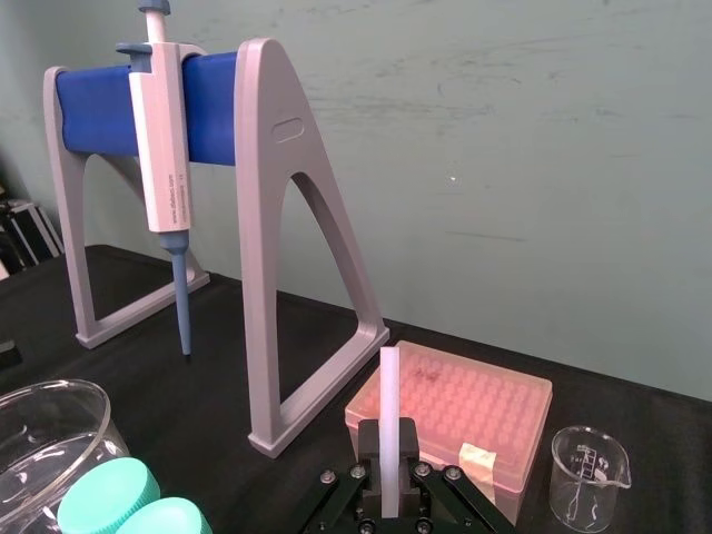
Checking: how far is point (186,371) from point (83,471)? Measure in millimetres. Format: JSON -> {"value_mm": 234}
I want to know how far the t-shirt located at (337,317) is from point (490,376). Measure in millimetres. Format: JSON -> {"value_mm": null}
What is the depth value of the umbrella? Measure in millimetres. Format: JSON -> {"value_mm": null}
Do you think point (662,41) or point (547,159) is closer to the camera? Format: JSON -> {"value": "point (662,41)"}
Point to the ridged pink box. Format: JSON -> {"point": [467, 413]}
